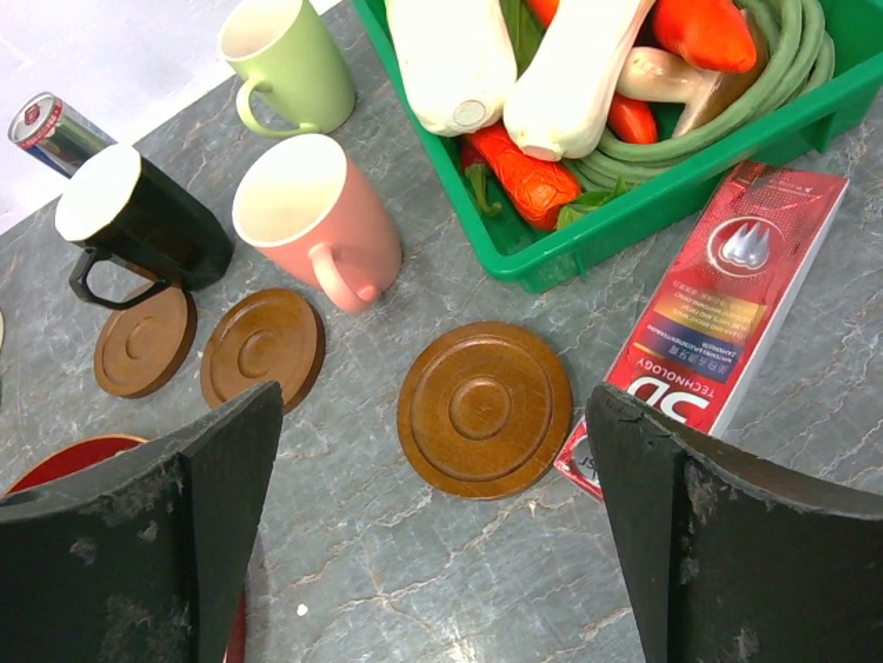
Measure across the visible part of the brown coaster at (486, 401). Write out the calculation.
Physical size ≈ 10.6 cm
Opposite edges: (444, 490), (524, 330)
Size in pixels = sqrt((524 - 444)^2 + (490 - 330)^2) = 179 px
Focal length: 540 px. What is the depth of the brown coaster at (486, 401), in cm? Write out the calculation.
Depth = focal length * physical size / size in pixels = 540 * 10.6 / 179 = 32.0 cm
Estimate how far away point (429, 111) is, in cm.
32.8
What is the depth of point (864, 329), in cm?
27.2
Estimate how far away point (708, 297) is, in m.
0.270
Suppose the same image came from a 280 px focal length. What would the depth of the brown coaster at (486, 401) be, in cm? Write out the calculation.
Depth = focal length * physical size / size in pixels = 280 * 10.6 / 179 = 16.6 cm
